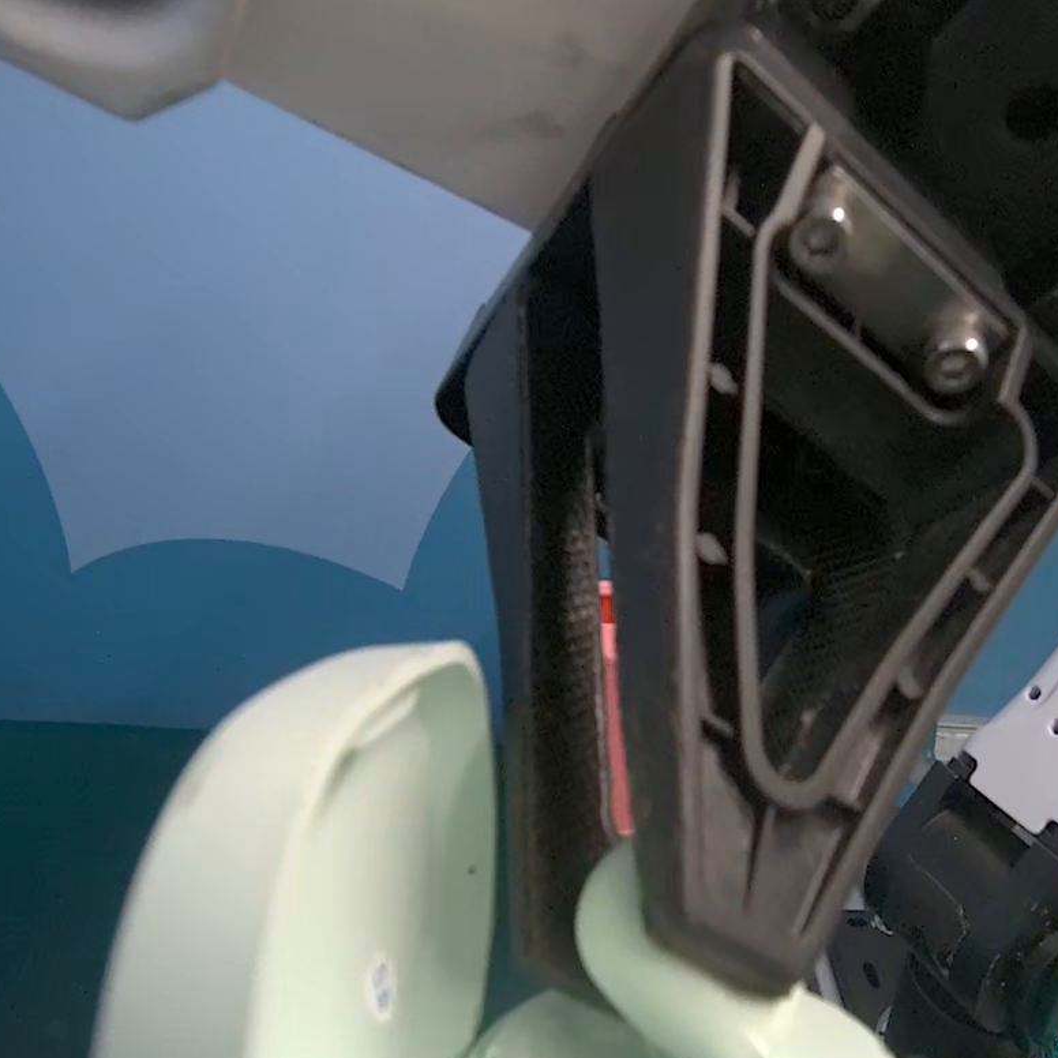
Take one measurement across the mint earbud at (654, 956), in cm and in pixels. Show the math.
Real size ~ 1.9 cm
Edge pixels: (582, 892), (767, 1056)
Size in pixels = sqrt((767 - 582)**2 + (1056 - 892)**2) = 247 px
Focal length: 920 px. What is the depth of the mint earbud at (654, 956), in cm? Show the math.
Depth = focal length * real size / size in pixels = 920 * 1.9 / 247 = 7.1 cm
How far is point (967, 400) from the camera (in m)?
0.104
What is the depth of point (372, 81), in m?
0.108
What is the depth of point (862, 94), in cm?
10.0
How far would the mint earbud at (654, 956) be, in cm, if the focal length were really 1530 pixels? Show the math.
Depth = focal length * real size / size in pixels = 1530 * 1.9 / 247 = 11.8 cm
